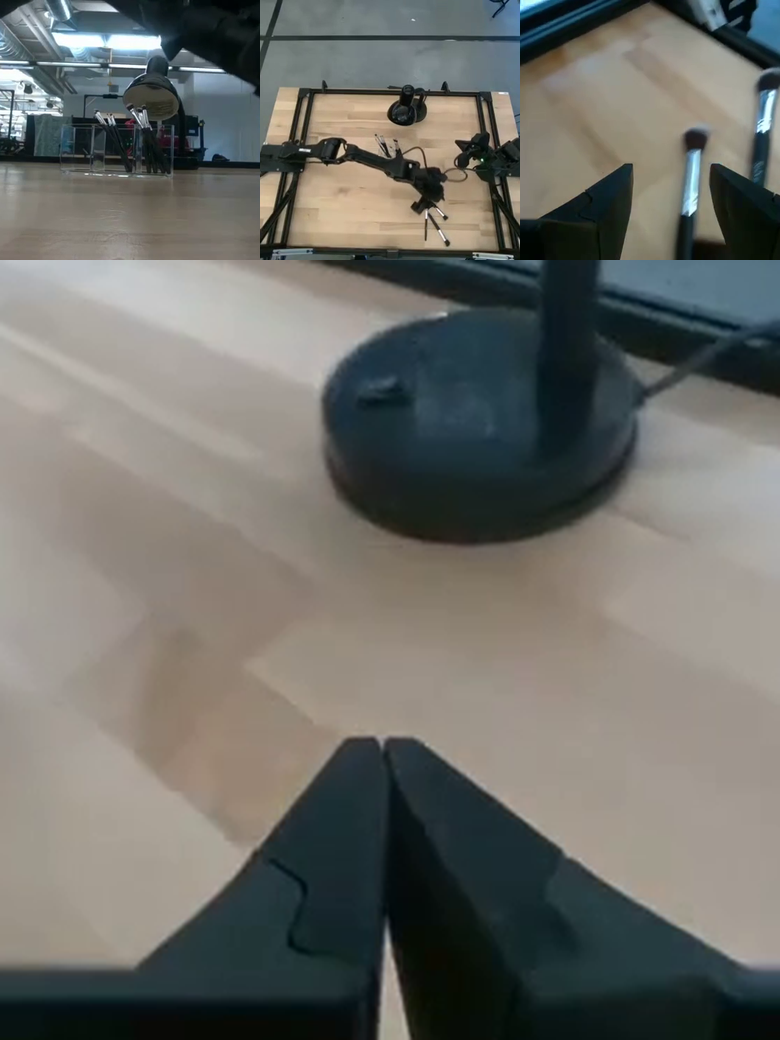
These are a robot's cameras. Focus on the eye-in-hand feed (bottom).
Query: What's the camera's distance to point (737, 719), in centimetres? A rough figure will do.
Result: Approximately 30 cm.
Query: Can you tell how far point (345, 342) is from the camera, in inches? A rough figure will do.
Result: It's roughly 18 in from the lens.
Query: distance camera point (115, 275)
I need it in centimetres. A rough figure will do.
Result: It's 54 cm away.
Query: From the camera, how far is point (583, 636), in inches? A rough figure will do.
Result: I'd say 13 in.
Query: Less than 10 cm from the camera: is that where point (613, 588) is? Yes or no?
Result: No
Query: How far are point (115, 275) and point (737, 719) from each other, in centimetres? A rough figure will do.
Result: It's about 44 cm.
